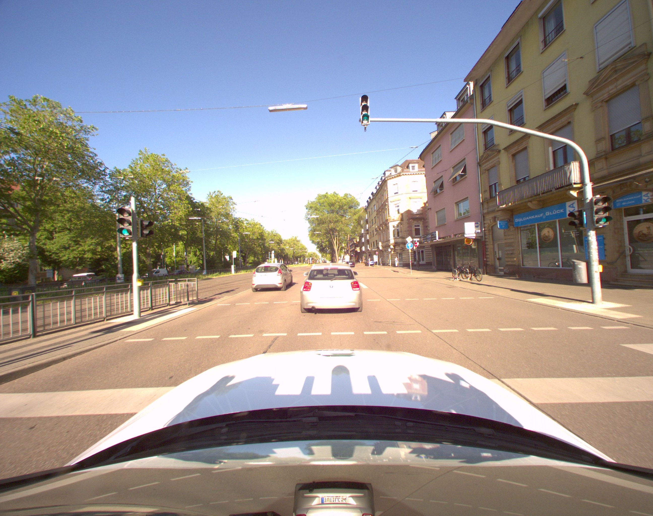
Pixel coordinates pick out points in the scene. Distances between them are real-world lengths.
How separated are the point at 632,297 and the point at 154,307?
15.4m

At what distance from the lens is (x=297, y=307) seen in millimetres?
7788

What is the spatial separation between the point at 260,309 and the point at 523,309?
25.2 feet

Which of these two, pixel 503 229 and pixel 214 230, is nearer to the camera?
pixel 503 229

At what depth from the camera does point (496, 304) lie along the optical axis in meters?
7.58

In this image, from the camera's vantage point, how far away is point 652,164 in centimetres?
836

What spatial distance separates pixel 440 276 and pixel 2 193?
39.1 m

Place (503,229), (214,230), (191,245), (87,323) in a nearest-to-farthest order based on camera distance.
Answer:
1. (87,323)
2. (503,229)
3. (191,245)
4. (214,230)

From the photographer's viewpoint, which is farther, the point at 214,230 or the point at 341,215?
the point at 341,215

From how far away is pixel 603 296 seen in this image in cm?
781

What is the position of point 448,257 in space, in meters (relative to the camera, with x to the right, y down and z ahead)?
(11.25, 0.13, 23.43)

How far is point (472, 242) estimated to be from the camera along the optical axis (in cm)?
1779

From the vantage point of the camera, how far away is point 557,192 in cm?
1134

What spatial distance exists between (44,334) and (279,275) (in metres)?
7.62

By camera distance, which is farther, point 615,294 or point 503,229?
point 503,229

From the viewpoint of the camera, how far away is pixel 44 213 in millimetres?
24921

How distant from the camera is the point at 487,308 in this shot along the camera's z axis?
716 centimetres

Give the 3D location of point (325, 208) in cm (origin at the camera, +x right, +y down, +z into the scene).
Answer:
(-132, -1081, 5630)

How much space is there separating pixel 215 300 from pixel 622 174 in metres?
16.4

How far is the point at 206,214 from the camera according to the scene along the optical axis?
45.7m

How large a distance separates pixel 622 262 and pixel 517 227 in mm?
5322

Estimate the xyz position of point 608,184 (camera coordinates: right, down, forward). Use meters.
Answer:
(10.73, -2.75, 9.44)

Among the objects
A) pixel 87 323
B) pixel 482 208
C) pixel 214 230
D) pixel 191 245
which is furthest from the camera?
pixel 214 230
